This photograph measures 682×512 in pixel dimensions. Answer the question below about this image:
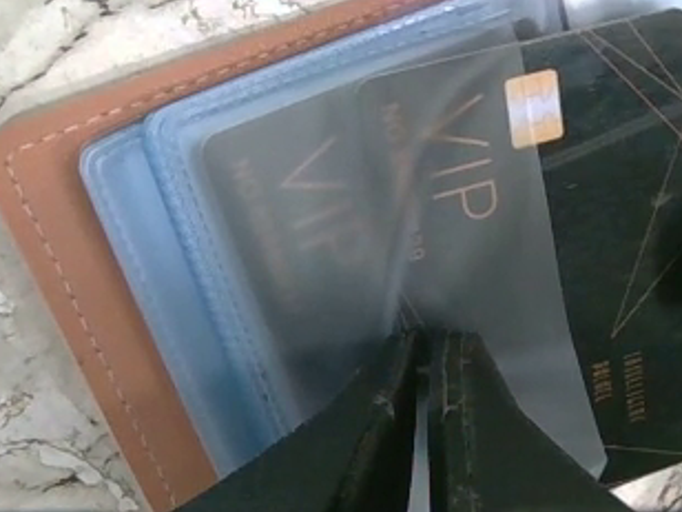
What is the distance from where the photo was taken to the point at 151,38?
0.135 meters

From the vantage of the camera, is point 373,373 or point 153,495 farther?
point 153,495

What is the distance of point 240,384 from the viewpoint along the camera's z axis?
145 millimetres

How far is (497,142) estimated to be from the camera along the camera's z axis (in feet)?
0.471

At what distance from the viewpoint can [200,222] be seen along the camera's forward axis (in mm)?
136

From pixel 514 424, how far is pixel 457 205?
0.051 meters

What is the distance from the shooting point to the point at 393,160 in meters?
0.140

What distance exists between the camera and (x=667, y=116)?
0.148 metres

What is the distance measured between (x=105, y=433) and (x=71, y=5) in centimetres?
6.4

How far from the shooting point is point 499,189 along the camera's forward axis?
0.479 feet

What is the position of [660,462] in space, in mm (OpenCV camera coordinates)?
(60, 39, 175)

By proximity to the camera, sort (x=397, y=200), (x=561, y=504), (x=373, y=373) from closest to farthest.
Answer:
(x=561, y=504) → (x=373, y=373) → (x=397, y=200)

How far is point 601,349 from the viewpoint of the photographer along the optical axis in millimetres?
161

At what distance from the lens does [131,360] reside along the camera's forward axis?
0.145 meters

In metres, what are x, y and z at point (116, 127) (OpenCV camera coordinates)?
(-0.030, -0.018, 0.135)

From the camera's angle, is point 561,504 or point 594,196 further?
point 594,196

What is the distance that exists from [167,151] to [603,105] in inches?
2.59

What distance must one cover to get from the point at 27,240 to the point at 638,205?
9.2cm

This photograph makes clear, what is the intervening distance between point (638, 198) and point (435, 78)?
0.041 m

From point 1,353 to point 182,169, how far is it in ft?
0.127

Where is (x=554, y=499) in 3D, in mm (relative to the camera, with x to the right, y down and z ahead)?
(18, 21, 80)

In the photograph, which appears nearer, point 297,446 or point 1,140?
point 297,446

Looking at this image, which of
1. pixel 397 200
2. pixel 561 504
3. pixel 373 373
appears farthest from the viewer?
pixel 397 200
